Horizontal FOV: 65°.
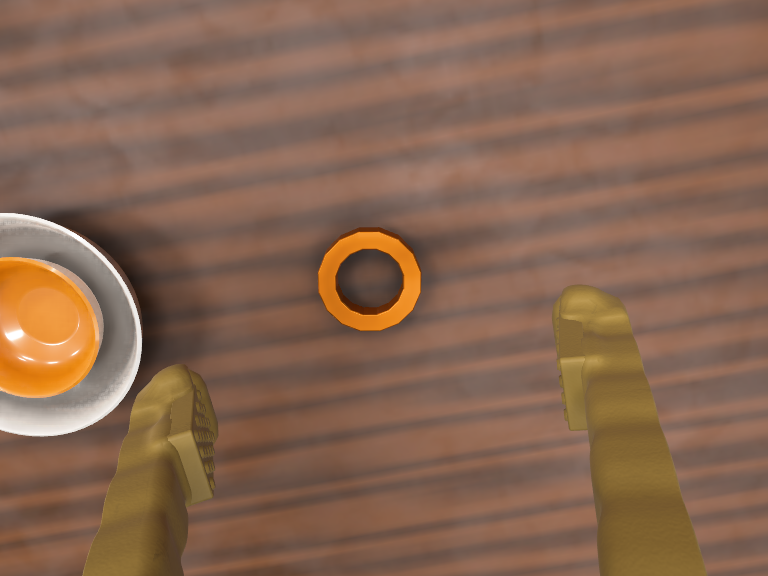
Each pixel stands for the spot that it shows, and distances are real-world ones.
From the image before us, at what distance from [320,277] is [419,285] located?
54 millimetres

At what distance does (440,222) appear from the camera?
1.088ft

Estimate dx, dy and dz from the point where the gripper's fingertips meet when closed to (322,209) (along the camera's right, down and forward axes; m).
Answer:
(-0.033, -0.065, 0.157)

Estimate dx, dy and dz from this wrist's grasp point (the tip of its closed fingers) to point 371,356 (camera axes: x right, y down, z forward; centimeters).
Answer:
(-0.6, 1.8, 18.1)

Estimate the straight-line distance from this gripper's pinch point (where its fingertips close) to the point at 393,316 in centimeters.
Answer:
16.0

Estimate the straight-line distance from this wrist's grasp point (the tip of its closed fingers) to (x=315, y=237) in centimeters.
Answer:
17.3

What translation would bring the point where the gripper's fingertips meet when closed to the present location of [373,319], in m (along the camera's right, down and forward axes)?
(-0.005, -0.004, 0.160)

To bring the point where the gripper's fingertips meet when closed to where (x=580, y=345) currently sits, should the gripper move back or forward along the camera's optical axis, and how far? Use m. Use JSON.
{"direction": "back", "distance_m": 0.037}

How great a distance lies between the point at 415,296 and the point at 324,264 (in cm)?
5.2

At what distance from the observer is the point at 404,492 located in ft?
1.238

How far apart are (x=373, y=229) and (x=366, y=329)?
5.5cm

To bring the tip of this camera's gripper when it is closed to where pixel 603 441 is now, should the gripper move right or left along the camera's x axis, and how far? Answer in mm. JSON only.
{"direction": "right", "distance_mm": 37}

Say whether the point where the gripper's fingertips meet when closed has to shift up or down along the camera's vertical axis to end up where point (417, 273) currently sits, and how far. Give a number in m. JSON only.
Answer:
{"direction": "up", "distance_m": 0.030}

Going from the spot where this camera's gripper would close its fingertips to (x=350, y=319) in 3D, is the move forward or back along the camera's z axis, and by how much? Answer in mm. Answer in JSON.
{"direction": "forward", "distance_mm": 160}

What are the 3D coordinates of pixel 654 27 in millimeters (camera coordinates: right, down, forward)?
(137, -132, 305)

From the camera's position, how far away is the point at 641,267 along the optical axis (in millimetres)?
339

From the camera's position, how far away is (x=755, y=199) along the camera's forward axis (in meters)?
0.329

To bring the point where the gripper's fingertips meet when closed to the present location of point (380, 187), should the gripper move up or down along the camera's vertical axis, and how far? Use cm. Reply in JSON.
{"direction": "up", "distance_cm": 7.6}

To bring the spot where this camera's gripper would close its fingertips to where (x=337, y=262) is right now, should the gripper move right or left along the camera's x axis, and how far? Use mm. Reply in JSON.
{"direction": "left", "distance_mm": 24}

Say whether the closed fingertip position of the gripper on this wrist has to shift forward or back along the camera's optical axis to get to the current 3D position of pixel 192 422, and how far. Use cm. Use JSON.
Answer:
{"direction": "back", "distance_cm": 3.3}
